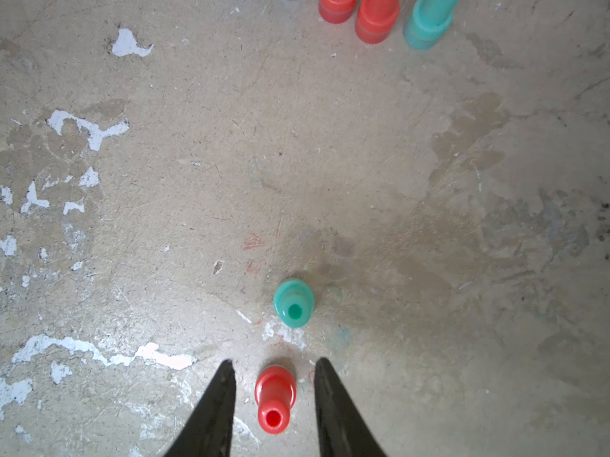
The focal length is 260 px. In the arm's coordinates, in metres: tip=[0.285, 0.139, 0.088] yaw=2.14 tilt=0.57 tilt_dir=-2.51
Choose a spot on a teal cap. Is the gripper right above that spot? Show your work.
Teal cap: at (293, 300)
Where the gripper would land: (279, 321)
Offset right in the image ≈ 0.008 m
Offset up in the image ≈ 0.018 m
Image right, in the arm's axes = (cos(yaw), sin(yaw)) = (cos(2.14), sin(2.14)) = (-0.539, 0.842)
Image up, in the arm's axes = (-sin(yaw), cos(yaw)) = (-0.842, -0.539)
Move = offset right * image right + offset up * image up = 0.008 * (-0.539, 0.842) + 0.018 * (-0.842, -0.539) = (-0.019, -0.003) m
Goal = tip + move = (0.285, 0.139) + (-0.019, -0.003) = (0.266, 0.136) m
Length of the move = sqrt((-0.019)^2 + (-0.003)^2) = 0.019 m
Lined up (within 0.02 m)? 0.019 < 0.02, so yes
